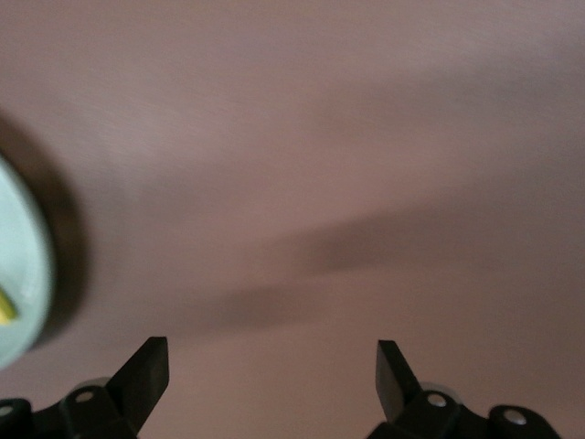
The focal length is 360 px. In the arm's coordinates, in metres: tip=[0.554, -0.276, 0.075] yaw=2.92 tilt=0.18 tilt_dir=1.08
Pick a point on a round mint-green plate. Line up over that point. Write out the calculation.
Round mint-green plate: at (27, 258)
Going straight down, the gripper lands at: (285, 283)
Offset right in the picture ≈ -0.170 m
Offset up in the picture ≈ 0.023 m
Picture right, in the arm's axes = (cos(yaw), sin(yaw)) = (cos(2.92), sin(2.92)) = (-0.976, 0.220)
Picture up, in the arm's axes = (-sin(yaw), cos(yaw)) = (-0.220, -0.976)
Move = offset right × picture right + offset up × picture up = -0.170 × (-0.976, 0.220) + 0.023 × (-0.220, -0.976) = (0.161, -0.060) m
New position = tip + move = (0.554, -0.276) + (0.161, -0.060) = (0.715, -0.336) m
Length of the move = √(0.161² + (-0.060)²) = 0.172 m
Lined up already (within 0.02 m)? 0.172 ≥ 0.02, so no
